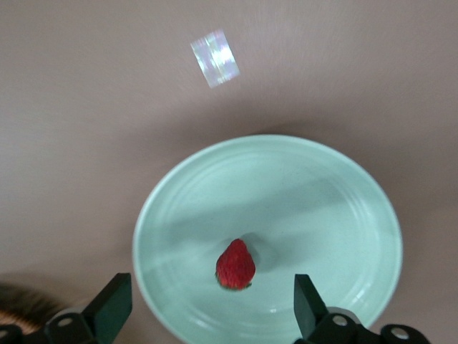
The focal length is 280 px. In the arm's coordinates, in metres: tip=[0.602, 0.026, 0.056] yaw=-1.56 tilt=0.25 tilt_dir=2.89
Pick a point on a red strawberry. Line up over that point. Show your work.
Red strawberry: pixel (236, 269)
Where the gripper would land: (222, 230)
Error right in the picture ~ 0.012 m
Error up in the picture ~ -0.019 m
Picture right, in the arm's axes = (cos(yaw), sin(yaw)) = (cos(-1.56), sin(-1.56)) = (0.011, -1.000)
Picture up, in the arm's axes = (-sin(yaw), cos(yaw)) = (1.000, 0.011)
Move = error right * picture right + error up * picture up = 0.012 * (0.011, -1.000) + (-0.019) * (1.000, 0.011) = (-0.019, -0.012) m
Target = tip + move = (0.602, 0.026) + (-0.019, -0.012) = (0.583, 0.014) m
Distance to move = sqrt((-0.019)**2 + (-0.012)**2) = 0.022 m
Lined up before moving (within 0.02 m)? 0.022 >= 0.02, so no
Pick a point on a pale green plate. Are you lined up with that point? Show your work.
Pale green plate: pixel (310, 214)
Where the gripper would land: (222, 230)
Error right in the picture ~ 0.067 m
Error up in the picture ~ 0.014 m
Picture right, in the arm's axes = (cos(yaw), sin(yaw)) = (cos(-1.56), sin(-1.56)) = (0.011, -1.000)
Picture up, in the arm's axes = (-sin(yaw), cos(yaw)) = (1.000, 0.011)
Move = error right * picture right + error up * picture up = 0.067 * (0.011, -1.000) + 0.014 * (1.000, 0.011) = (0.015, -0.067) m
Target = tip + move = (0.602, 0.026) + (0.015, -0.067) = (0.617, -0.041) m
Distance to move = sqrt(0.015**2 + (-0.067)**2) = 0.069 m
Lined up (within 0.02 m)? 0.069 >= 0.02, so no
